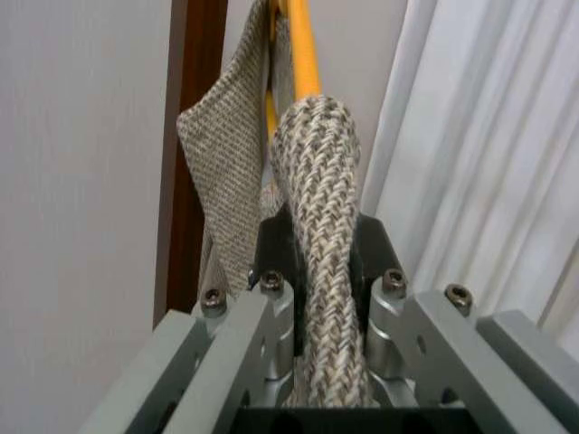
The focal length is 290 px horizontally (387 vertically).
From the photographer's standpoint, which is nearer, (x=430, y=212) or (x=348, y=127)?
(x=348, y=127)

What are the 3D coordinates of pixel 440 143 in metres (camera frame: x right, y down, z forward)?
(0.240, -0.088, 0.458)

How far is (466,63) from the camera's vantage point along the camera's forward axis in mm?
438

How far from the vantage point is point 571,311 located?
0.364 m

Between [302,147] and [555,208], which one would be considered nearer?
[302,147]

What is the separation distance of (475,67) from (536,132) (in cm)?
11.7

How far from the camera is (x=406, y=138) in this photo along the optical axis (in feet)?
1.659

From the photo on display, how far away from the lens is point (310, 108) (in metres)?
0.119

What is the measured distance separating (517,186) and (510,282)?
0.315 ft

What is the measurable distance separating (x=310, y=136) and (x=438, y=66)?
0.446 meters

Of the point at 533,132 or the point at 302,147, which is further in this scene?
the point at 533,132

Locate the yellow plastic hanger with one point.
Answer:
[302,54]

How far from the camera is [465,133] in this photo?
16.81 inches

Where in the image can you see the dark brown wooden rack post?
(185, 221)

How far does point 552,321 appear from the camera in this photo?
368mm

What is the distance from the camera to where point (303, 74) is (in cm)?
13.4

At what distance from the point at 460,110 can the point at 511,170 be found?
0.096 m

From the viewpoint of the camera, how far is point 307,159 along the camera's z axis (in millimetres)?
113

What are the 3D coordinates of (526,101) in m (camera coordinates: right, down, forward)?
(0.305, -0.111, 0.369)
